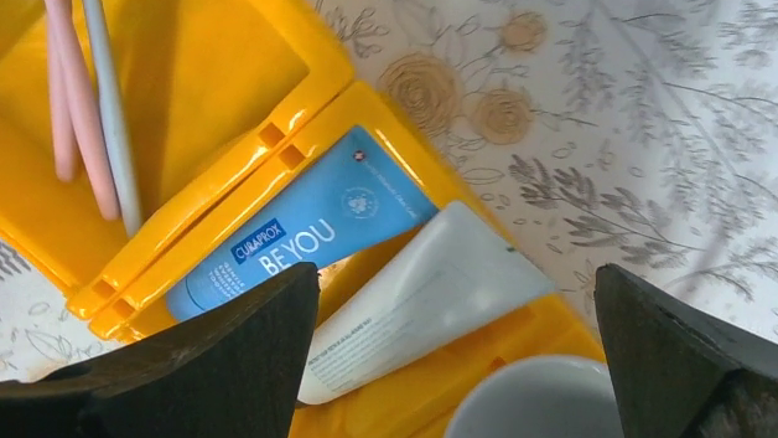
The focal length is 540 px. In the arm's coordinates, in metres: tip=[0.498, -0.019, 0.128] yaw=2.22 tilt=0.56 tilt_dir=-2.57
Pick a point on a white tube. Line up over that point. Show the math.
White tube: at (458, 277)
Going straight down, the gripper lands at: (451, 222)
Offset right in the image ≈ 0.002 m
Offset up in the image ≈ -0.020 m
Image right, in the arm's axes = (cos(yaw), sin(yaw)) = (cos(2.22), sin(2.22)) = (-0.605, 0.797)
Image up, in the arm's axes = (-sin(yaw), cos(yaw)) = (-0.797, -0.605)
Move = offset right × image right + offset up × image up = 0.002 × (-0.605, 0.797) + (-0.020) × (-0.797, -0.605) = (0.015, 0.014) m
New position = tip + move = (0.498, -0.019) + (0.015, 0.014) = (0.513, -0.005) m
Distance to move = √(0.015² + 0.014²) = 0.021 m
Already lined up (within 0.02 m)? 0.021 ≥ 0.02, so no
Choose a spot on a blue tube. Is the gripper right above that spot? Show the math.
Blue tube: at (353, 202)
Going straight down, the gripper lands at: (451, 222)
Offset right in the image ≈ -0.036 m
Offset up in the image ≈ 0.004 m
Image right, in the arm's axes = (cos(yaw), sin(yaw)) = (cos(2.22), sin(2.22)) = (-0.605, 0.797)
Image up, in the arm's axes = (-sin(yaw), cos(yaw)) = (-0.797, -0.605)
Move = offset right × image right + offset up × image up = -0.036 × (-0.605, 0.797) + 0.004 × (-0.797, -0.605) = (0.019, -0.031) m
New position = tip + move = (0.498, -0.019) + (0.019, -0.031) = (0.517, -0.050) m
Distance to move = √(0.019² + (-0.031)²) = 0.036 m
Lined up (within 0.02 m)? 0.036 ≥ 0.02, so no
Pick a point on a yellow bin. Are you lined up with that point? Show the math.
Yellow bin: at (247, 97)
Going straight down, the gripper lands at: (451, 222)
Offset right in the image ≈ -0.092 m
Offset up in the image ≈ 0.036 m
Image right, in the arm's axes = (cos(yaw), sin(yaw)) = (cos(2.22), sin(2.22)) = (-0.605, 0.797)
Image up, in the arm's axes = (-sin(yaw), cos(yaw)) = (-0.797, -0.605)
Move = offset right × image right + offset up × image up = -0.092 × (-0.605, 0.797) + 0.036 × (-0.797, -0.605) = (0.027, -0.095) m
New position = tip + move = (0.498, -0.019) + (0.027, -0.095) = (0.525, -0.114) m
Distance to move = √(0.027² + (-0.095)²) = 0.099 m
Lined up (within 0.02 m)? 0.099 ≥ 0.02, so no
